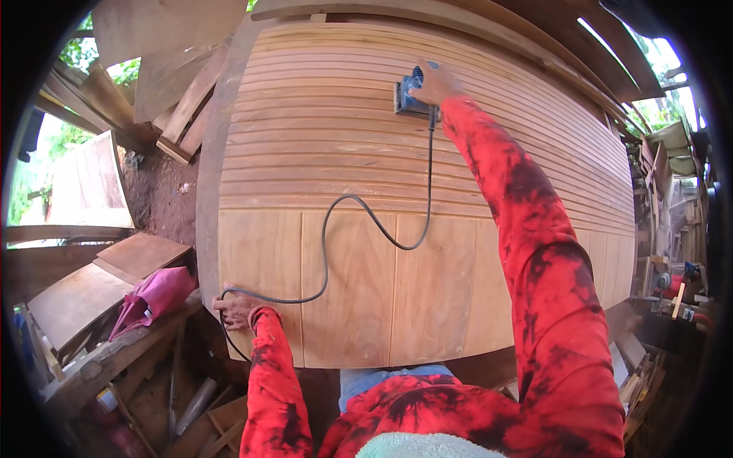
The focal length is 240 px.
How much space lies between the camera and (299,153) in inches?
19.69

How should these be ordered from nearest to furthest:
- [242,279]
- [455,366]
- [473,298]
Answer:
[242,279], [473,298], [455,366]

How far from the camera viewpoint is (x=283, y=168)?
0.497 metres

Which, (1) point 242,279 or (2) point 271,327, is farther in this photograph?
(1) point 242,279

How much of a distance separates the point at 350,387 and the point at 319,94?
2.595ft

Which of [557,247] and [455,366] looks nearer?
[557,247]

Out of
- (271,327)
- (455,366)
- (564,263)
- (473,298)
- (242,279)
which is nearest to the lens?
(564,263)

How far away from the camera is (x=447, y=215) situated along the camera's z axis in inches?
21.38

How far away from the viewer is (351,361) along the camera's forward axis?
0.531 meters

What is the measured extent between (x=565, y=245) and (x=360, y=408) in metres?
0.518

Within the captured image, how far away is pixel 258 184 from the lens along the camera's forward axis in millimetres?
490

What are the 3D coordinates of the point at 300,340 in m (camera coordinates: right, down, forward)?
(-0.159, 0.232, 0.514)

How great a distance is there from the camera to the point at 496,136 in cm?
24.3

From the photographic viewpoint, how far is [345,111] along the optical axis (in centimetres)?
51.0

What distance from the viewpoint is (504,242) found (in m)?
0.250

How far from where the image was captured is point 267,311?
454 millimetres

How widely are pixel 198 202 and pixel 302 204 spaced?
1.169 feet

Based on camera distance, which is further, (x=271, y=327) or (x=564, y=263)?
(x=271, y=327)

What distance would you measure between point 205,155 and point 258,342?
55.7cm

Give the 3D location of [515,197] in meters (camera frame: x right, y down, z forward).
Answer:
(0.168, -0.052, 0.222)

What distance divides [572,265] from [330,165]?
19.23 inches

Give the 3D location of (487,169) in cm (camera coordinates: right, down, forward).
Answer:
(15.5, -9.6, 26.3)

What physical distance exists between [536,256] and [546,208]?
0.054m
